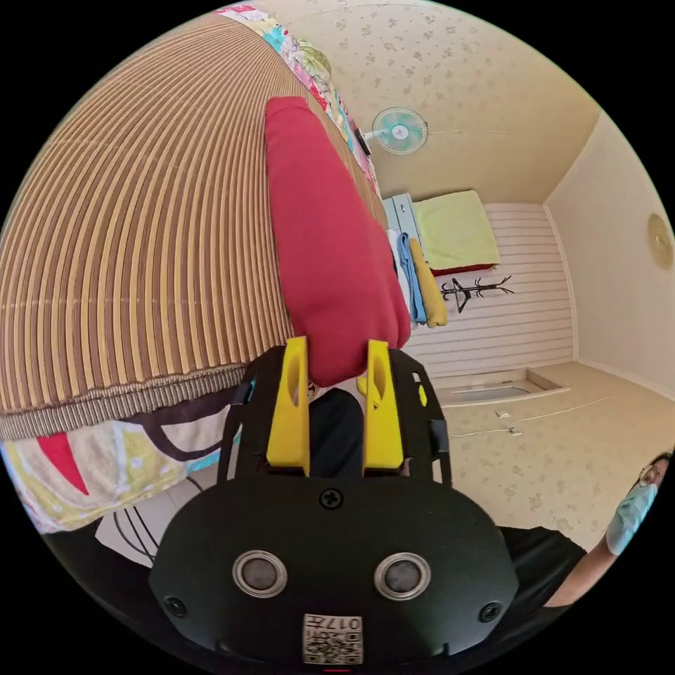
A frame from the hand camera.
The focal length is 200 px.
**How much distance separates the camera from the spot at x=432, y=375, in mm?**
Roughly 2150 mm.

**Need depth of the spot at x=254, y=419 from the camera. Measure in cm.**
Roughly 7.2 cm.

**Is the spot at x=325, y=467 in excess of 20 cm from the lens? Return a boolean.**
True

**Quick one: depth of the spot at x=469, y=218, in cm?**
Roughly 145.7 cm.

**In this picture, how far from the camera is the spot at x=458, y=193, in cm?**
Roughly 143.5 cm.

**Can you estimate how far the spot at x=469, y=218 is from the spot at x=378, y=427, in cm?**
Roughly 226.2 cm.

